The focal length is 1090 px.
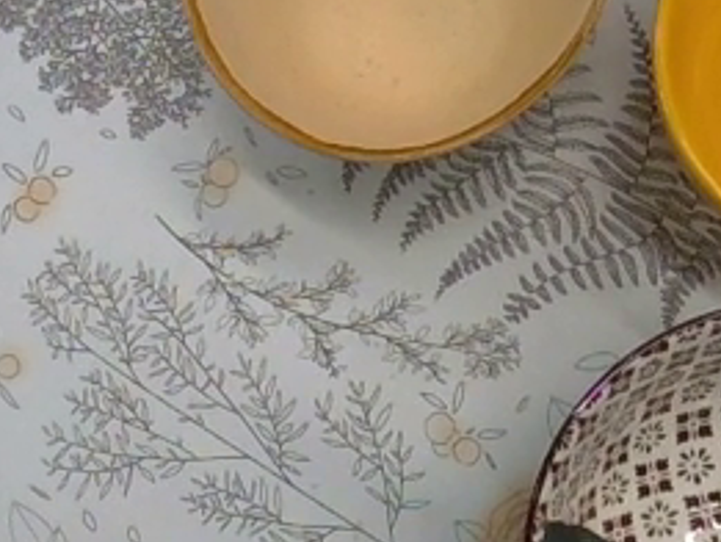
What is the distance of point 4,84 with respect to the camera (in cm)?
36.0

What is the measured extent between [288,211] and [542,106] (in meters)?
0.082

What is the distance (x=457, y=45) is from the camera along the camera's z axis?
0.335 meters

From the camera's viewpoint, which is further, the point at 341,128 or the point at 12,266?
the point at 12,266

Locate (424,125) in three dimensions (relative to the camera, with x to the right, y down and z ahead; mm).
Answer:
(18, -41, 322)

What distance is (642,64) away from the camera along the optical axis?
0.339m

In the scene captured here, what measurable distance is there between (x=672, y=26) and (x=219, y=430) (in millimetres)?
169

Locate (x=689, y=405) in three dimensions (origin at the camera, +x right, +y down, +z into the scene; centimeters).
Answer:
(8.3, 3.4, 28.0)

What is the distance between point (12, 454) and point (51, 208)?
0.265 feet

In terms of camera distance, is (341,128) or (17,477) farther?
(17,477)

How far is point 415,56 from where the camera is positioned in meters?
0.336

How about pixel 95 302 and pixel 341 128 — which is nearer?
pixel 341 128

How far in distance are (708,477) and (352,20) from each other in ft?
0.550

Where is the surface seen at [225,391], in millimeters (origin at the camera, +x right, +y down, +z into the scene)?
(-42, 37, 334)

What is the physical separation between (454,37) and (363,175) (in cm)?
4.8

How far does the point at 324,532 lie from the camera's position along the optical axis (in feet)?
1.062

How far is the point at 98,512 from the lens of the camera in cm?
33.2

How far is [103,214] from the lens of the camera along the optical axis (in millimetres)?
348

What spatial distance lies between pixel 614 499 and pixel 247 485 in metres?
0.111

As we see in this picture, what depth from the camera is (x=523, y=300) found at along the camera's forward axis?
0.330 metres

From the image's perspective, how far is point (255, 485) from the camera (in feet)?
1.077
